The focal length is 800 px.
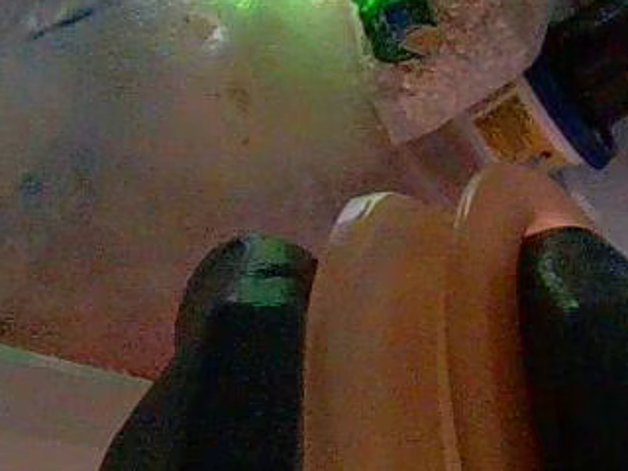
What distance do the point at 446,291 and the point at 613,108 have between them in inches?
15.21

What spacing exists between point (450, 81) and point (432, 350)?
0.272 metres

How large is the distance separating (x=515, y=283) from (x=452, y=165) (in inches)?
11.94

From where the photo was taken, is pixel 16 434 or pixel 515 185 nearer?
pixel 515 185

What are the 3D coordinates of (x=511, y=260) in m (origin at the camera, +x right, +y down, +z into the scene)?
(0.022, 0.003, 0.089)

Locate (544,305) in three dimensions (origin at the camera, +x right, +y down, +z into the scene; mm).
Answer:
(23, 7, 78)

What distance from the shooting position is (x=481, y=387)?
0.072 metres

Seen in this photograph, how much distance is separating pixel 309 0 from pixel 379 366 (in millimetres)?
283

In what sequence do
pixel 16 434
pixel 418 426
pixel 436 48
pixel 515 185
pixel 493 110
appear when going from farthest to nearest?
1. pixel 493 110
2. pixel 436 48
3. pixel 16 434
4. pixel 515 185
5. pixel 418 426

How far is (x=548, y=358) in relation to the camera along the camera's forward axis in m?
0.073

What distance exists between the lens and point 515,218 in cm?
9.6

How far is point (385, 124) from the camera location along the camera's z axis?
334 millimetres

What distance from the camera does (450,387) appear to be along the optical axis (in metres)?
0.072

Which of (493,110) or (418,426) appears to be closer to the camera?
(418,426)

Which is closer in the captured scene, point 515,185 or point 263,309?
point 263,309

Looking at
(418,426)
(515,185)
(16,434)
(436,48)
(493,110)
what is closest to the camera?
(418,426)

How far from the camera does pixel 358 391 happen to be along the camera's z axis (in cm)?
7.2

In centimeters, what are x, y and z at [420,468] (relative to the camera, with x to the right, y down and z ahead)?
(0.9, 2.0, 6.7)

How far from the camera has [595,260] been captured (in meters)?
0.082

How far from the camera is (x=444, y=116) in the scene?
34.8 centimetres

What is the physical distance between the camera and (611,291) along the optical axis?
0.249ft

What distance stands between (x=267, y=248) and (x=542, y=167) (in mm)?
365

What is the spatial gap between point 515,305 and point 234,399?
3.3 cm
